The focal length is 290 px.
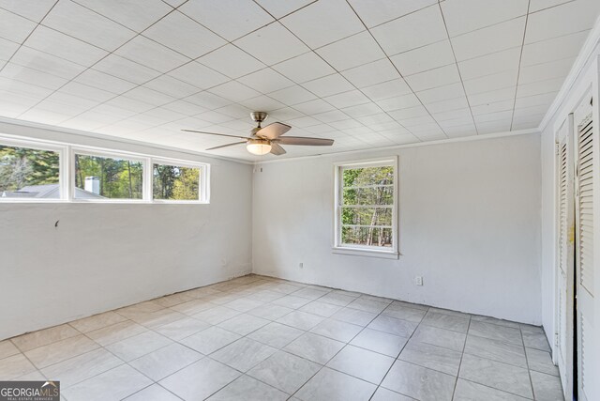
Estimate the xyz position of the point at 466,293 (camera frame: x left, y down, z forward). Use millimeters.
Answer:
(-2256, 1258, 3924)

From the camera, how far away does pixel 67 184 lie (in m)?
3.68

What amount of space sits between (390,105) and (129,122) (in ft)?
9.39

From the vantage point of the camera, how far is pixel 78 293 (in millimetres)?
3670

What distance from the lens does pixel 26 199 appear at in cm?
334

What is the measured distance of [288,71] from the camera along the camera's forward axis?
2059mm

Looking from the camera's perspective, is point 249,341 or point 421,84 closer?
point 421,84

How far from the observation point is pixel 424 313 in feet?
12.8

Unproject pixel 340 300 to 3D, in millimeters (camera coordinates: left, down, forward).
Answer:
(-630, 1535, 4469)

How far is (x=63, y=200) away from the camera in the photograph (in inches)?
142

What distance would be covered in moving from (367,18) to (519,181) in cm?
327

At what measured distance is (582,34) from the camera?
1578 millimetres

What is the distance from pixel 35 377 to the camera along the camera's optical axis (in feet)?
7.93

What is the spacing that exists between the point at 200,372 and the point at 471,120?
370 centimetres

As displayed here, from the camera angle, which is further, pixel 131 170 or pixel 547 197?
pixel 131 170

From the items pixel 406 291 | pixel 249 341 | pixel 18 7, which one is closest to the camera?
pixel 18 7

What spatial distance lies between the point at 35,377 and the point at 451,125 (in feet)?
15.5

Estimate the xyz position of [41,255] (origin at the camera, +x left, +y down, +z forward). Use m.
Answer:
(3.02, 0.65, 3.38)

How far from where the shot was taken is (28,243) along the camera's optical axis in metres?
3.30

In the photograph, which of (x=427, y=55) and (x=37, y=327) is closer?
(x=427, y=55)

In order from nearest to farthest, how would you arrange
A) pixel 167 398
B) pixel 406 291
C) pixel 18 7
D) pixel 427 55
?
pixel 18 7 < pixel 427 55 < pixel 167 398 < pixel 406 291

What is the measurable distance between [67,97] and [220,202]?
10.3 ft

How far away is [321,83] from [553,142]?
2.35 m
